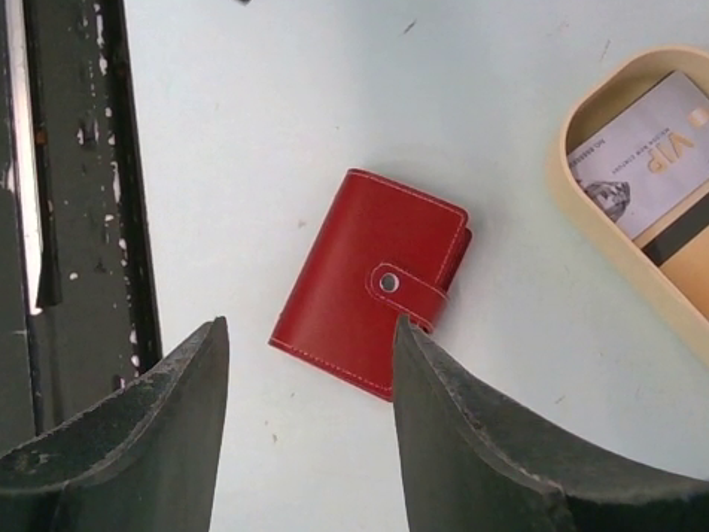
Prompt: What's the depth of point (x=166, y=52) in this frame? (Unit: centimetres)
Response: The distance between the lens and point (x=166, y=52) is 37.9 centimetres.

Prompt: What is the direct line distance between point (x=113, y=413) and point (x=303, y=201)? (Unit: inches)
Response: Straight-line distance, point (x=113, y=413) to point (x=303, y=201): 11.1 inches.

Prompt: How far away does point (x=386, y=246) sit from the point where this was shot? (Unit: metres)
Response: Point (x=386, y=246) is at a depth of 0.333 metres.

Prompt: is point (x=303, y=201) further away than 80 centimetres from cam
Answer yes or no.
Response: No.

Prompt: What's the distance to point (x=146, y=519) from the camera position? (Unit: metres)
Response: Point (x=146, y=519) sits 0.075 metres from the camera.

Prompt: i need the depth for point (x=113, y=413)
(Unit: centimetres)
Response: Point (x=113, y=413) has a depth from the camera of 9.0 centimetres.

